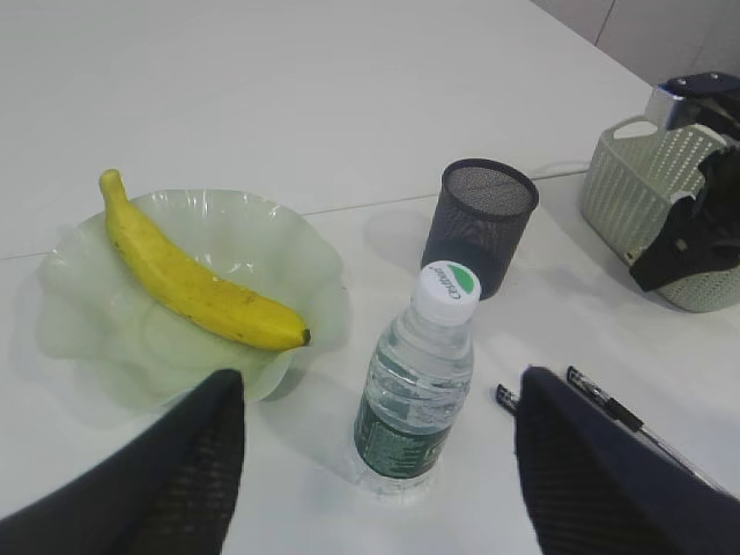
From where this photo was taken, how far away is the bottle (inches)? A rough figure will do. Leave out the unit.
12

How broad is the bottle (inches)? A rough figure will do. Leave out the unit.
2

